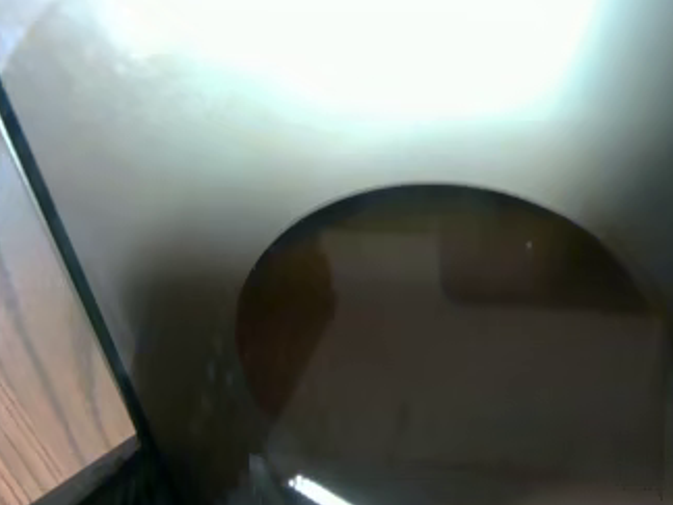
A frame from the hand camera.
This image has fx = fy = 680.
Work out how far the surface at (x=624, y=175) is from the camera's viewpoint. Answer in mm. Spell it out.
sixty-one millimetres
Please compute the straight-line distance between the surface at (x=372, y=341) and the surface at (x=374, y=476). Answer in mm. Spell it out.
twenty-one millimetres
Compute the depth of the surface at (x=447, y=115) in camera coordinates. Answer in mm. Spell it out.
sixty-two millimetres
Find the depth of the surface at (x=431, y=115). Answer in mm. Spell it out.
sixty-two millimetres
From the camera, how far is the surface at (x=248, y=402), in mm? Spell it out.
eighty-five millimetres
